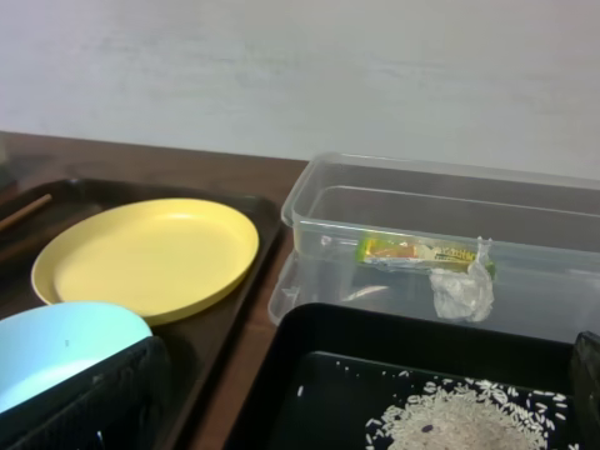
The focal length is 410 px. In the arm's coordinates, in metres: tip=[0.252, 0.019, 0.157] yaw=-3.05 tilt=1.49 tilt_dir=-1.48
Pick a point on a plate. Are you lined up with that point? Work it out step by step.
Plate: pixel (158, 255)
Spot straight below the gripper: below the image
Error right in the image ≈ -0.188 m
Error up in the image ≈ 0.251 m
Image right, in the arm's axes = (cos(yaw), sin(yaw)) = (cos(-3.05), sin(-3.05)) = (-0.996, -0.091)
Image up, in the arm's axes = (-sin(yaw), cos(yaw)) = (0.091, -0.996)
Move = error right × image right + error up × image up = -0.188 × (-0.996, -0.091) + 0.251 × (0.091, -0.996) = (0.210, -0.233) m
New position = tip + move = (0.252, 0.019) + (0.210, -0.233) = (0.462, -0.214) m
Length of the move = √(0.210² + (-0.233)²) = 0.314 m
Lined up (within 0.02 m)? 0.314 ≥ 0.02, so no
